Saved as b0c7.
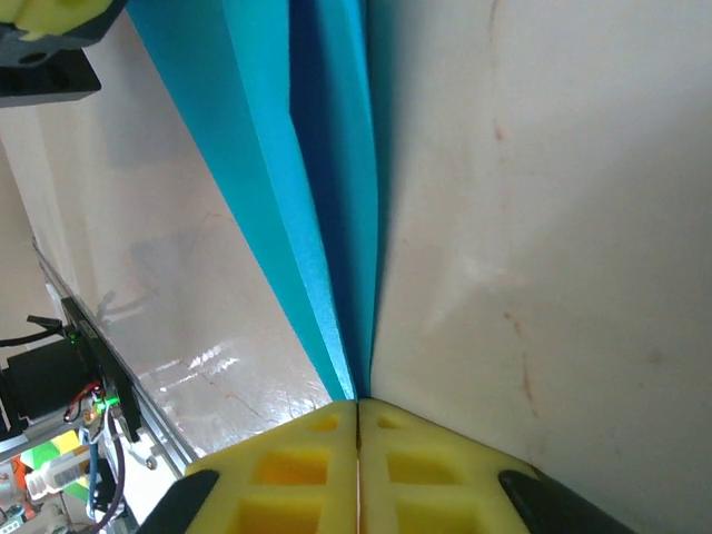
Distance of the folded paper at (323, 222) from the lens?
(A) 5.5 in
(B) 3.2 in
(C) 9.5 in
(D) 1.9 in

(B)

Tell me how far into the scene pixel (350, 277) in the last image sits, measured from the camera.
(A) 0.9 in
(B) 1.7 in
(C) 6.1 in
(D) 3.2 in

(D)

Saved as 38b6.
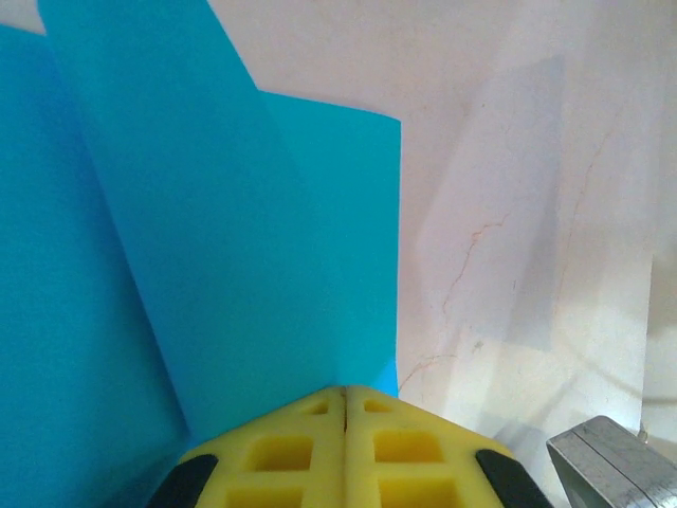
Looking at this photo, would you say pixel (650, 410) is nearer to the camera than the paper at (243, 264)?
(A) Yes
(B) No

(B)

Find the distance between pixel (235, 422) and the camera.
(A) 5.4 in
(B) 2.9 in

(B)

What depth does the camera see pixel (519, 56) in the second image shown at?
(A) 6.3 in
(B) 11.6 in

(A)

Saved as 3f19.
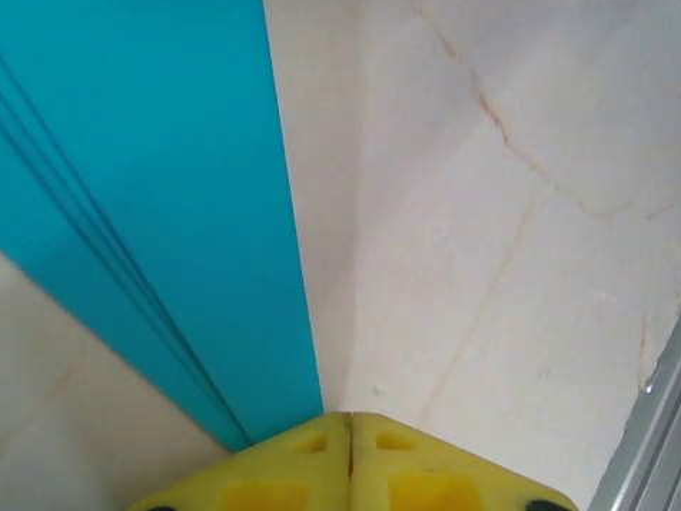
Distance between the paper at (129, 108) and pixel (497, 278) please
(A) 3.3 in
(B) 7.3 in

(A)

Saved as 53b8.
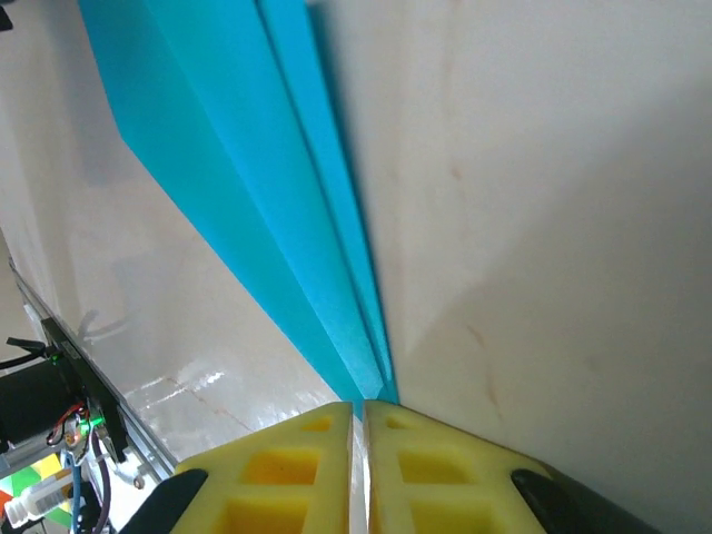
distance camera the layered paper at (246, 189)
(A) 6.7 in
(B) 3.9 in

(B)

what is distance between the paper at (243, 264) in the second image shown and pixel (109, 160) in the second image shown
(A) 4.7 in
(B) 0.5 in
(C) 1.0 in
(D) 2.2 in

(C)

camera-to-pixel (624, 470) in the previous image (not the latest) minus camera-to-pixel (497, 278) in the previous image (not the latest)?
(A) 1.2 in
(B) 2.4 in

(B)

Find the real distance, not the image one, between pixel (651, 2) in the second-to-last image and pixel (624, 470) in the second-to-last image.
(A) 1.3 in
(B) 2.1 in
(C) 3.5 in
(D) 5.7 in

(D)

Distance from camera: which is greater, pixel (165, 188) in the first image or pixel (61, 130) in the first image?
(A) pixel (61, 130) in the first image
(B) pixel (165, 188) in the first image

(A)

